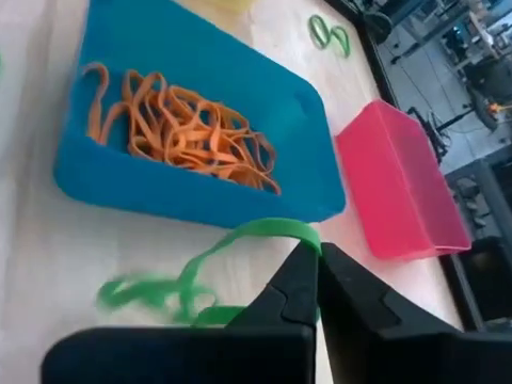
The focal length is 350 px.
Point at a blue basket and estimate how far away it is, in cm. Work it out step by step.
Position in the image: (147, 36)
Endpoints: (193, 221), (226, 34)
Size in pixels = √((226 - 193)² + (221 - 34)²) = 190 px
Physical size ≈ 12.8 cm
Distance from the camera = focal length × physical size / size in pixels = 350 × 12.8 / 190 = 23.6 cm
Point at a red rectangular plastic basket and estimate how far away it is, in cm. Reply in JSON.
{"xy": [408, 212], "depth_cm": 34.5}
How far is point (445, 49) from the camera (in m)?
3.090
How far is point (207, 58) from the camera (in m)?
0.244
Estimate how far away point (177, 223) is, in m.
0.232
